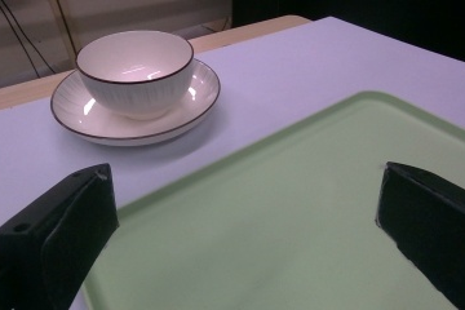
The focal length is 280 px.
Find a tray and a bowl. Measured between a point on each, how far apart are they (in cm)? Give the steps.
Tray: at (255, 237), depth ≈ 21.3 cm
Bowl: at (134, 63), depth ≈ 32.6 cm
Difference across the image ≈ 21.0 cm
Depth difference = 32.6 - 21.3 = 11.3 cm
Straight-line distance = √(difference across the image² + depth difference²) = √(21.0² + 11.3²) = 23.8 cm
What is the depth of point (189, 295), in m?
0.182
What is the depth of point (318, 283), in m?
0.190
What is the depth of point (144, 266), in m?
0.194
